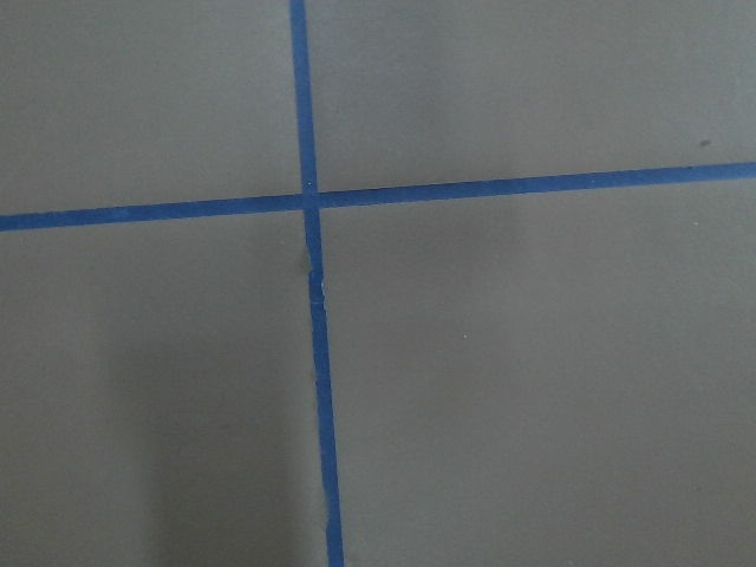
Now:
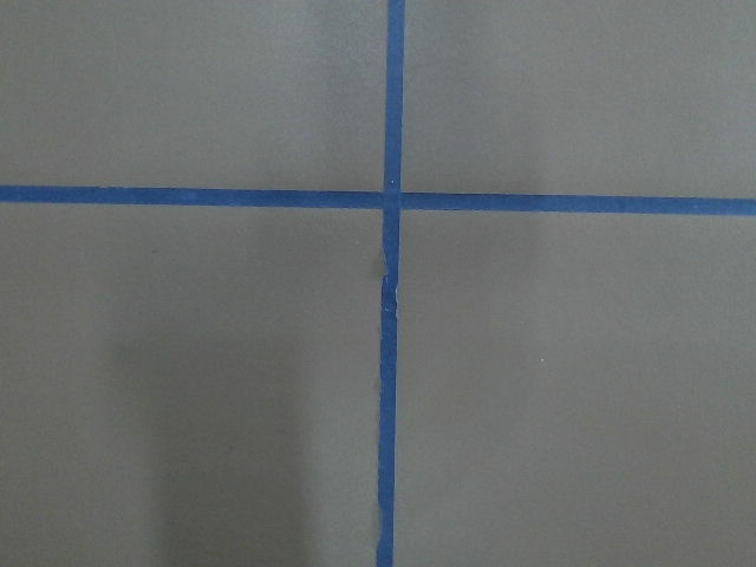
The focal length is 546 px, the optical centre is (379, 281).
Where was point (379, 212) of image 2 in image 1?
[300, 212]
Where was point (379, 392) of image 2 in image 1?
[315, 381]
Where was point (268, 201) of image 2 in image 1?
[195, 212]
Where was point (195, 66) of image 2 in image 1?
[118, 95]
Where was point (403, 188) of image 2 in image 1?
[320, 188]
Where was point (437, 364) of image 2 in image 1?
[367, 349]
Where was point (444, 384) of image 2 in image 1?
[375, 367]
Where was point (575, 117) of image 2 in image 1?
[473, 109]
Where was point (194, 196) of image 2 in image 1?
[126, 214]
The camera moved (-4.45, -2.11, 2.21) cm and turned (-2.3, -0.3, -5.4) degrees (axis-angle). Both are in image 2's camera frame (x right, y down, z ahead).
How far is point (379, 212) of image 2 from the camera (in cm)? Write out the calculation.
Match in image 1: (300, 212)
Lens distortion: small
With the camera's turn undone = (300, 212) rotated by (2.3, 0.3, 5.4) degrees = (310, 183)
Shift in x = 310 - 379 = -69 px
Pixels from centre = 310 - 379 = -69 px
Depth = (focal length * move right - pixels from centre * move ahead) / shift = (546 * (-4.45) - (-69) * 2.21) / (-69) = (-2429.7 - (-152.49)) / (-69) = -2277.21 / (-69) = 33.0 cm
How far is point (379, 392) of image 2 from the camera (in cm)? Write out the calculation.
Match in image 1: (315, 381)
Lens distortion: small
With the camera's turn undone = (315, 381) rotated by (2.3, 0.3, 5.4) degrees = (310, 352)
Shift in x = 310 - 379 = -69 px
Pixels from centre = 310 - 379 = -69 px
Depth = (focal length * move right - pixels from centre * move ahead) / shift = (546 * (-4.45) - (-69) * 2.21) / (-69) = (-2429.7 - (-152.49)) / (-69) = -2277.21 / (-69) = 33.0 cm
